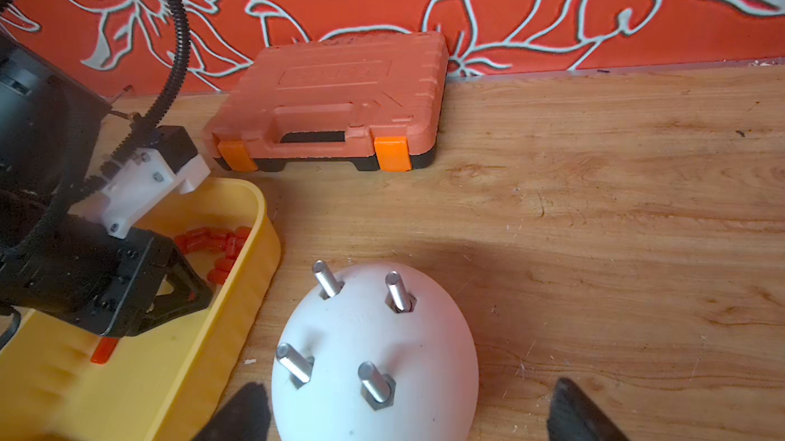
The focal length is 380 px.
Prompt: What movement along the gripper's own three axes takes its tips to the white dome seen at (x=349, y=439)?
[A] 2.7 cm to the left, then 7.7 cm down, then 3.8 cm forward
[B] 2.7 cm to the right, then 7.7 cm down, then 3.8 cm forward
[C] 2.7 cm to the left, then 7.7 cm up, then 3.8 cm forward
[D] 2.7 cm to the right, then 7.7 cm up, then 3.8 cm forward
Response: A

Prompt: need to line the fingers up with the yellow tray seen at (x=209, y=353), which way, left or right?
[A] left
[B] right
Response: A

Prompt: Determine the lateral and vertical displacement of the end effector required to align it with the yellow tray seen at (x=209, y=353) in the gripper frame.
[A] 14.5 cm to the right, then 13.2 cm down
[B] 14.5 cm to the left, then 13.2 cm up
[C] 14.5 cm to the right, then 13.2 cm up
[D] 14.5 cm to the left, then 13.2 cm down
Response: D

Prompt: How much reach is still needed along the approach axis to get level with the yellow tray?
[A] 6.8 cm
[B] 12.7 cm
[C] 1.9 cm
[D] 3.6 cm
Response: B

